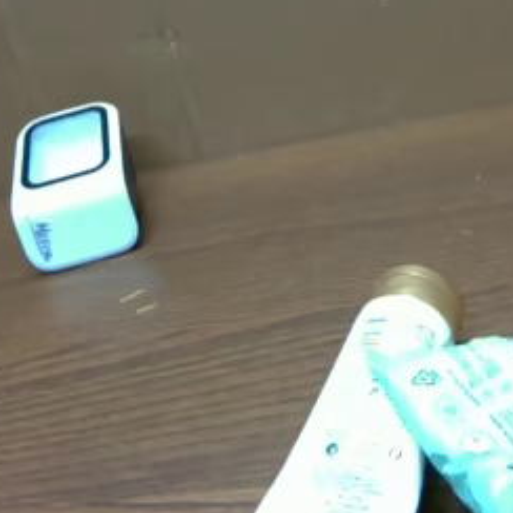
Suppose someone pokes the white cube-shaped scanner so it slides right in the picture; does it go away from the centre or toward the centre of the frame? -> Toward the centre.
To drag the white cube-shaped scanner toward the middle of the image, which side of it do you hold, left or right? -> Right.
